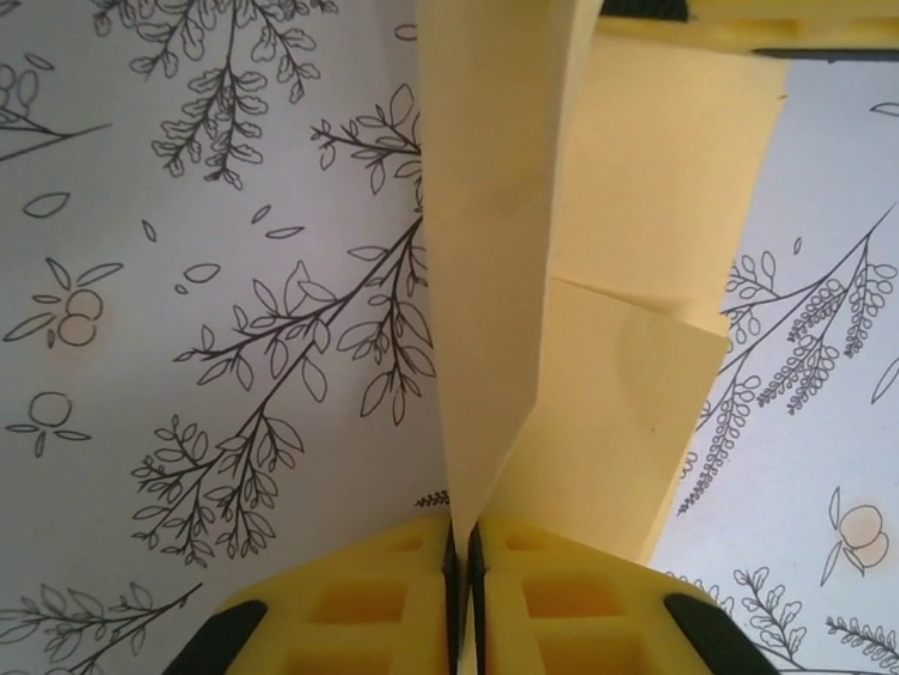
Q: What's the distance between the gripper's fingertips and the folded mustard-yellow paper at pixel (490, 255)? In cm, please.
A: around 4.8 cm
